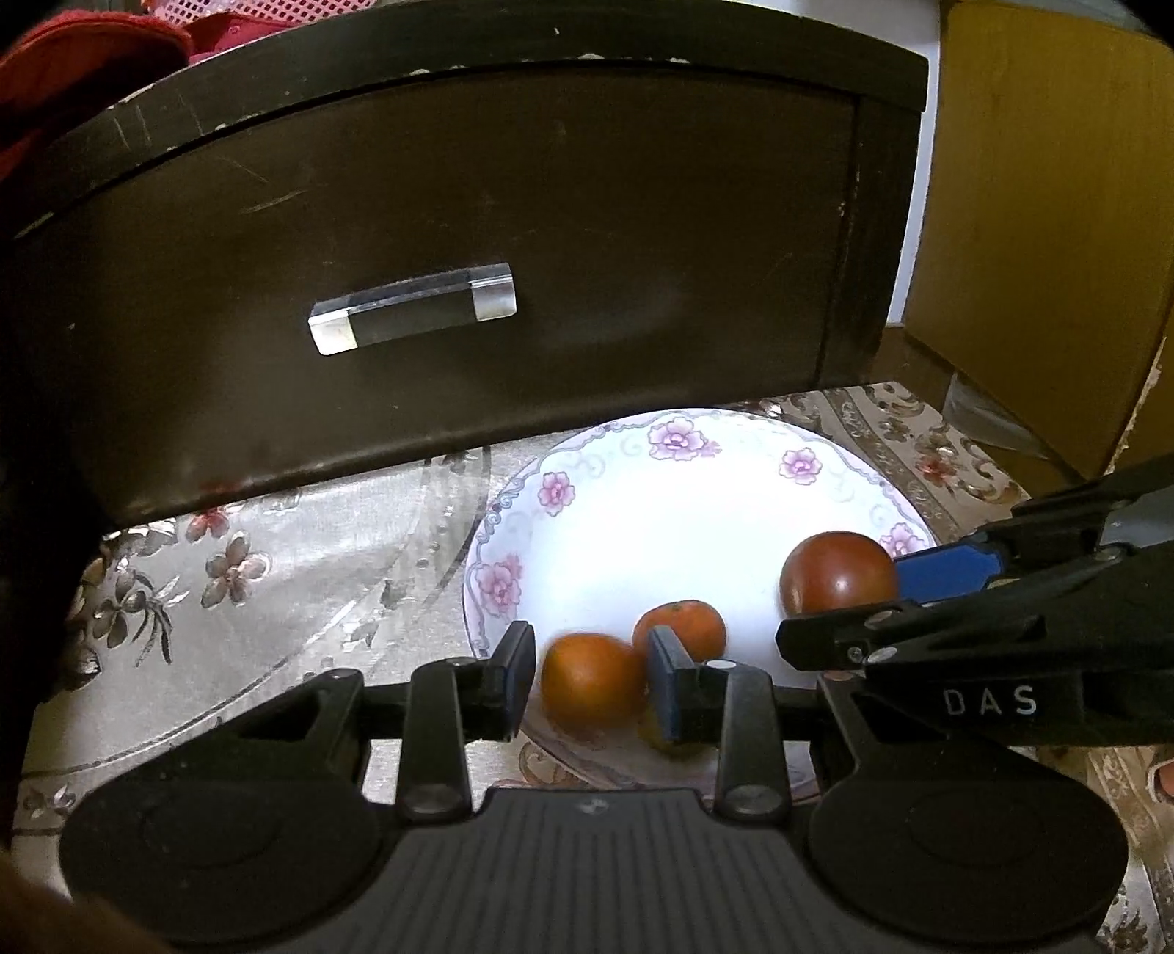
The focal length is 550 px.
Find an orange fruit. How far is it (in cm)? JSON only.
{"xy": [593, 677], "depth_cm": 14.8}
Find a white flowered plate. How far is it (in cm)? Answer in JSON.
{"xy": [642, 511], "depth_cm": 24.0}
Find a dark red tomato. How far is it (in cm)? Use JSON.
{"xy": [833, 571], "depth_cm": 15.7}
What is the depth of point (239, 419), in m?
0.230
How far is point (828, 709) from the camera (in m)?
0.086
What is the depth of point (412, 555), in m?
0.237
